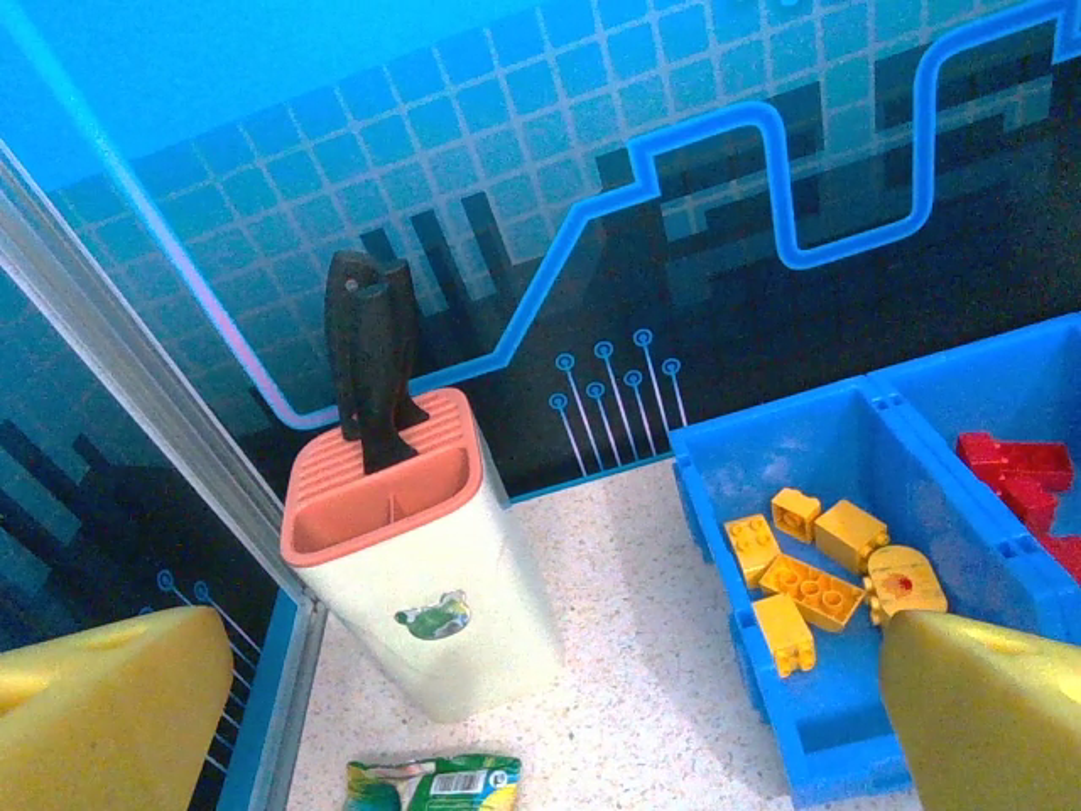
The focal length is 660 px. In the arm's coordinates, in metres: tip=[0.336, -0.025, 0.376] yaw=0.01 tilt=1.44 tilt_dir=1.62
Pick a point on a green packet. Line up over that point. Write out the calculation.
Green packet: pixel (467, 781)
Where the gripper would land: below the image
Offset right in the image ≈ -0.156 m
Offset up in the image ≈ 0.152 m
Image right, in the arm's axes = (cos(yaw), sin(yaw)) = (cos(0.01), sin(0.01)) = (1.000, 0.010)
Image up, in the arm's axes = (-sin(yaw), cos(yaw)) = (-0.010, 1.000)
Move = offset right × image right + offset up × image up = -0.156 × (1.000, 0.010) + 0.152 × (-0.010, 1.000) = (-0.158, 0.150) m
Goal = tip + move = (0.336, -0.025) + (-0.158, 0.150) = (0.178, 0.125) m
Distance to move = √((-0.158)² + 0.150²) = 0.218 m
Lined up before the move (within 0.02 m)? 0.218 ≥ 0.02, so no
